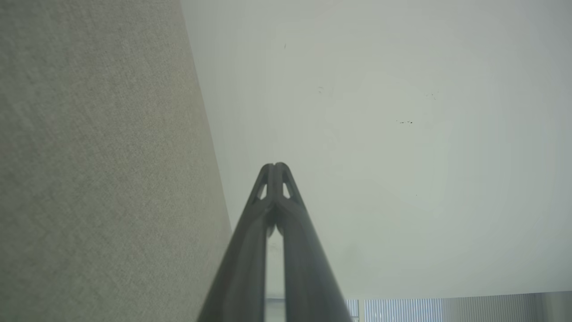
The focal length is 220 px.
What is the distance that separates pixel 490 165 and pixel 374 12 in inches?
25.21

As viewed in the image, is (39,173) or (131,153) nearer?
(39,173)

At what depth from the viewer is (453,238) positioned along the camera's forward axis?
81.9cm

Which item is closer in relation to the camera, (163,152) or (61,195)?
(61,195)

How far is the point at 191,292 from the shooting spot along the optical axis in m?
0.31

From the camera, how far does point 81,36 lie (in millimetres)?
143

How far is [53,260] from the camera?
12.6cm

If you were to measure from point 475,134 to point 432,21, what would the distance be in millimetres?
388

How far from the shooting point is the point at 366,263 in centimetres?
91.5

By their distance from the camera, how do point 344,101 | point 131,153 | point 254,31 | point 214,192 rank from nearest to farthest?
point 131,153 → point 214,192 → point 254,31 → point 344,101

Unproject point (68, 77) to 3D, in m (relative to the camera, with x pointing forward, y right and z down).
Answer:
(0.134, -0.138, -0.049)

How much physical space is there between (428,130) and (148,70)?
70.7 centimetres

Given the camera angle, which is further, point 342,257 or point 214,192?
point 342,257

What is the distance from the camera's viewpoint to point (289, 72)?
54.5 centimetres

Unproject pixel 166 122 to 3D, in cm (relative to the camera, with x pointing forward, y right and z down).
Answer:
(24.9, -13.4, -3.7)

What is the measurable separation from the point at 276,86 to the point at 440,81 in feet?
1.41

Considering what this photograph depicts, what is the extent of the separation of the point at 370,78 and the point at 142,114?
522 millimetres

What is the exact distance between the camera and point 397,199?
0.80 meters

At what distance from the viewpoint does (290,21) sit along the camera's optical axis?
48.3cm

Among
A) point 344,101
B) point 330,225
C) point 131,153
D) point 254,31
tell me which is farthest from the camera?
point 330,225

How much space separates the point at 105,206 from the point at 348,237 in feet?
2.89

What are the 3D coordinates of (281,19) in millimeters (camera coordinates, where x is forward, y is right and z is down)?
(481, -5, -298)

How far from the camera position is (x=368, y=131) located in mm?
644
